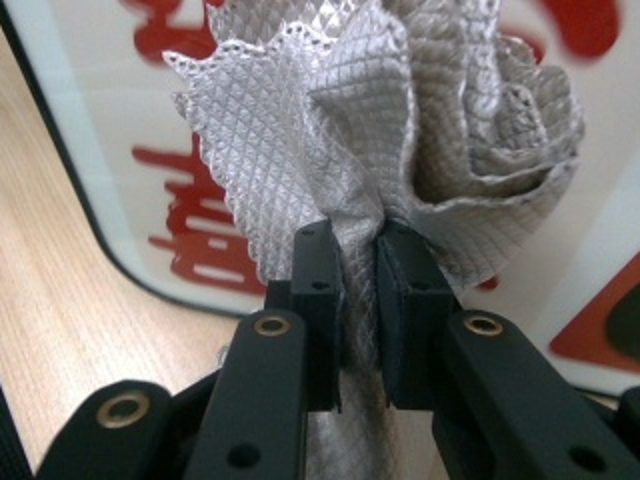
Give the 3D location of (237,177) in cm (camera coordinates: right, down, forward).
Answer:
(-1.9, -1.5, 10.1)

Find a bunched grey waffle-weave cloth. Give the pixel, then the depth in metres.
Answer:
(397,141), 0.083 metres

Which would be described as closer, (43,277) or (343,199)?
(343,199)

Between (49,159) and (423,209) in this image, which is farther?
(49,159)

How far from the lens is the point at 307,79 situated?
87 mm

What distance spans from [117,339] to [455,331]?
0.133 metres

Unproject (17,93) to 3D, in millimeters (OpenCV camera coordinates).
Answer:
(-163, -79, 228)

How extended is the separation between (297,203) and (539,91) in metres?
0.052

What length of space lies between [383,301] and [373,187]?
2.4 cm

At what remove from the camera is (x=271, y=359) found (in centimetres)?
6.1

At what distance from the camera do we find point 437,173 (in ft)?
0.274

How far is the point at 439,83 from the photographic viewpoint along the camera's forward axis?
0.251 feet

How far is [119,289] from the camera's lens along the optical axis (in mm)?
167

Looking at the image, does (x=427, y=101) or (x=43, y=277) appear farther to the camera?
(x=43, y=277)

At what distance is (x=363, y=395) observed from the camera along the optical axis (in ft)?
0.293

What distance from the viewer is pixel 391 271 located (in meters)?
0.081

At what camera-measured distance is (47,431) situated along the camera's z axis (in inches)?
5.57

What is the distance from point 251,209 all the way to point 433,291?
48mm

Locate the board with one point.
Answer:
(609, 191)
